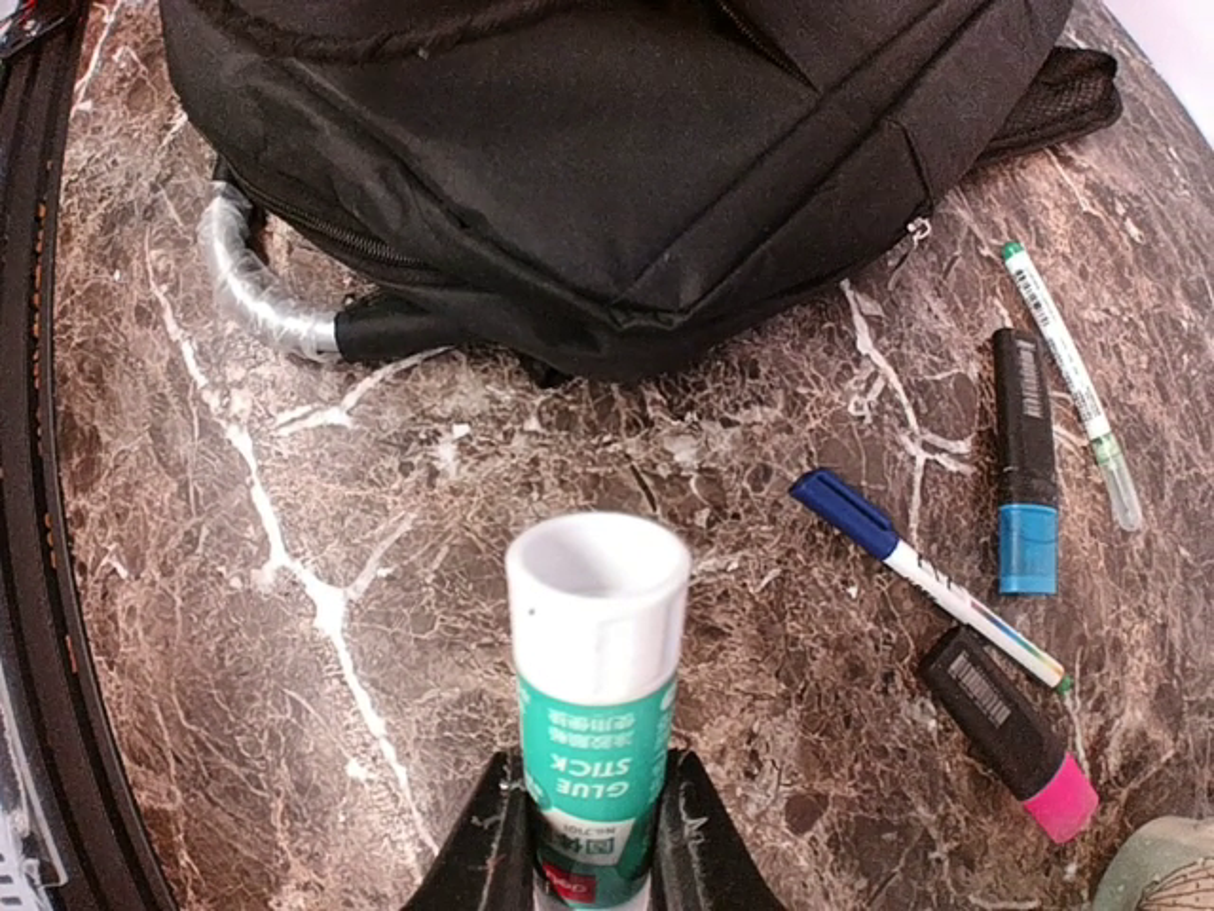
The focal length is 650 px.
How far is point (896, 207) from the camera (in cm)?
17.6
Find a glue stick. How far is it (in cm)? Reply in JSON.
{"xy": [596, 579], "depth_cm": 6.8}
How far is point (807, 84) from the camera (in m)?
0.159
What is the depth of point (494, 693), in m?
0.201
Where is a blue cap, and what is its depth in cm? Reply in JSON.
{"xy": [1027, 526], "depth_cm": 20.0}
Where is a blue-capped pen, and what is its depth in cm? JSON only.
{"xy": [820, 488], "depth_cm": 20.7}
